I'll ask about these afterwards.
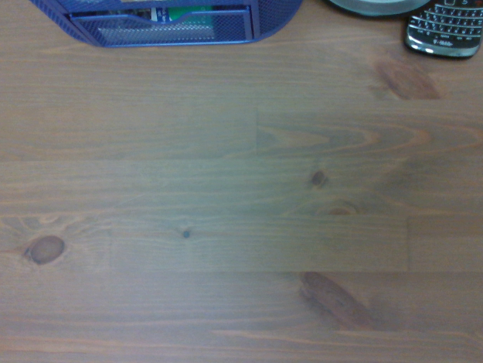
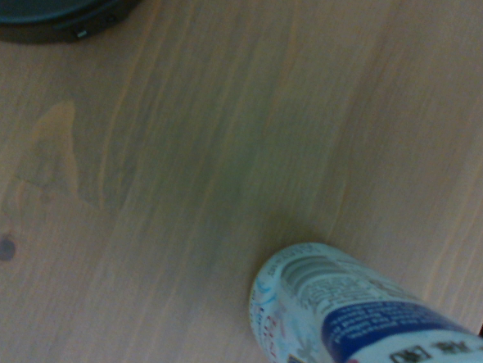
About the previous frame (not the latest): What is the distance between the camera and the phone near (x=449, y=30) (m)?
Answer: 0.380 metres
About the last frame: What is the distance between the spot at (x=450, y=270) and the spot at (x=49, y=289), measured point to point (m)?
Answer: 0.183 metres
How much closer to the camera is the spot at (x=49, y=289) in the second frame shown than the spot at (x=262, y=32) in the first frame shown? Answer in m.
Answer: 0.180 metres
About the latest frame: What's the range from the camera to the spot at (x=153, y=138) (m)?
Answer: 0.215 metres
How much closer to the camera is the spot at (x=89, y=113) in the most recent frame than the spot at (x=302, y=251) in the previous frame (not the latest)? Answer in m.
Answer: 0.172 metres
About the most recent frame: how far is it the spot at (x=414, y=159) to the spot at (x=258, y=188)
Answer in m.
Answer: 0.076 metres
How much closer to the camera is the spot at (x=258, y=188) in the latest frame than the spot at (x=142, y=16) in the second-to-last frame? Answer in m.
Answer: 0.134 metres
